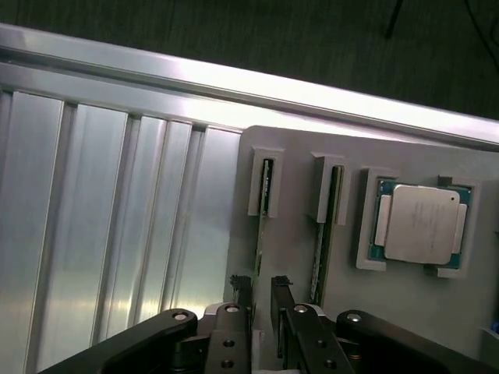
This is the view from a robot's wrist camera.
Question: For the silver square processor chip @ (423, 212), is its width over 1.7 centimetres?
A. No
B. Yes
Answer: B

